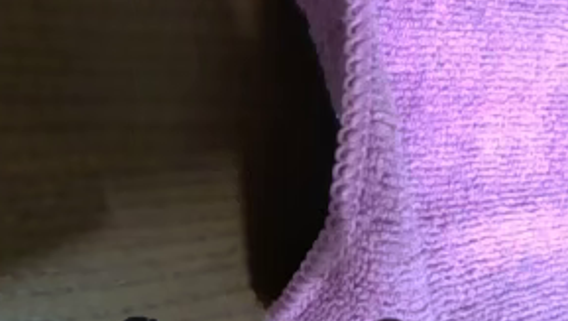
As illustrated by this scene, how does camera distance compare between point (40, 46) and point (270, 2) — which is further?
point (270, 2)

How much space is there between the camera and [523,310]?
178 millimetres

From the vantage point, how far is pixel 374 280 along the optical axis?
0.447 ft

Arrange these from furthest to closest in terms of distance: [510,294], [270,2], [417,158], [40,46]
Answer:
[510,294] > [417,158] > [270,2] > [40,46]

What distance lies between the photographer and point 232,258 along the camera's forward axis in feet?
0.437

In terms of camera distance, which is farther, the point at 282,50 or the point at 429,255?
the point at 429,255

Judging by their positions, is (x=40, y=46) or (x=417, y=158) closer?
(x=40, y=46)

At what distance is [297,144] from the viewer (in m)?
0.137

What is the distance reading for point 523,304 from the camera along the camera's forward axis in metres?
0.178

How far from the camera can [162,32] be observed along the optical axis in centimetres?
11.8

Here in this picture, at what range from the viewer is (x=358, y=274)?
13.3cm

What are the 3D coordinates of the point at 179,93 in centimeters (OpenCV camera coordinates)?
(-2.0, -1.3, 12.2)

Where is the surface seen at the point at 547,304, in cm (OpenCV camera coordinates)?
(7.3, 4.0, 18.3)

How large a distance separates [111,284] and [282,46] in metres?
0.058

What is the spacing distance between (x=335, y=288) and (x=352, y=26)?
2.09 inches

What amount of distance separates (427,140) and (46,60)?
8.8 centimetres

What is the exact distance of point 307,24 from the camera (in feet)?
0.441

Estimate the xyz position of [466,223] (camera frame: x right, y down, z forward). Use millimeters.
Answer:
(46, 16, 163)

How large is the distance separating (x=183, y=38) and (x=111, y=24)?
0.014 metres

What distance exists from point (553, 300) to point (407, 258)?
6.5 centimetres

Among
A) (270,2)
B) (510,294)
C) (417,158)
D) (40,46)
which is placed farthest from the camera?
(510,294)

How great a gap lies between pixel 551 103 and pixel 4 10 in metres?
0.139

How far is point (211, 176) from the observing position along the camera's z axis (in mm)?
128
